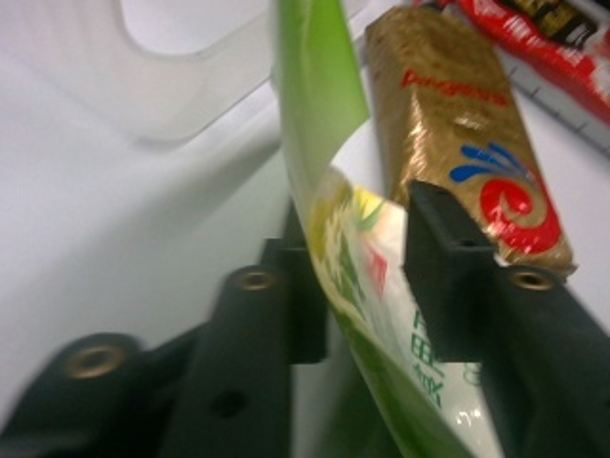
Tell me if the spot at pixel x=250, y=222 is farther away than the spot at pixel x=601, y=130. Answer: no
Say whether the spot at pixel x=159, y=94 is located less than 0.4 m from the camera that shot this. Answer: yes
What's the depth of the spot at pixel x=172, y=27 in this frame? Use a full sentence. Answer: The distance from the camera to the spot at pixel x=172, y=27 comes out to 0.225 m.
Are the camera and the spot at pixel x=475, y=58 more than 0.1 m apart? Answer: yes
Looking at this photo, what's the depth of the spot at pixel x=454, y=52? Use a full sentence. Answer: Seen from the camera, the spot at pixel x=454, y=52 lies at a depth of 0.239 m.
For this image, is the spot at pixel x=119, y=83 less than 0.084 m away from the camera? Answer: no
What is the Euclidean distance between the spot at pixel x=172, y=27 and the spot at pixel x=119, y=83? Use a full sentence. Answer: The distance separating the spot at pixel x=172, y=27 and the spot at pixel x=119, y=83 is roughly 0.090 m.
